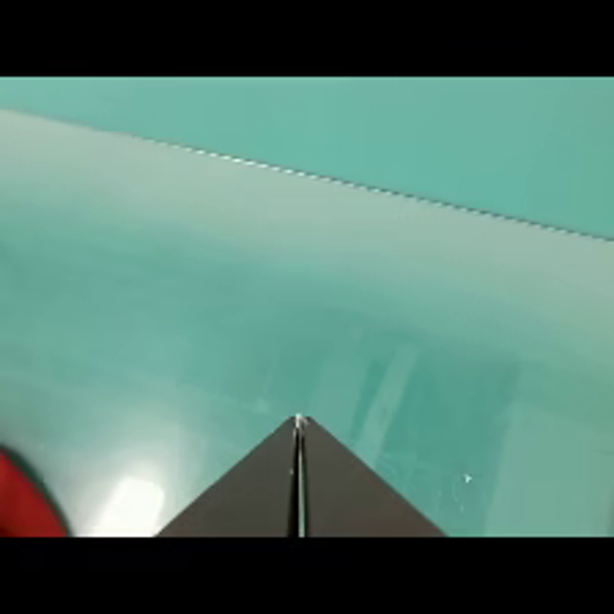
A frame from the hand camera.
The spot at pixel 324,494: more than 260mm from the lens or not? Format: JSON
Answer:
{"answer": false}
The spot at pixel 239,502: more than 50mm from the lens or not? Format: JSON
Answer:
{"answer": true}
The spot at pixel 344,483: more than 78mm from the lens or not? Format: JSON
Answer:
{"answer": true}
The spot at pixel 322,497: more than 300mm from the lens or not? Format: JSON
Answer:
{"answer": false}
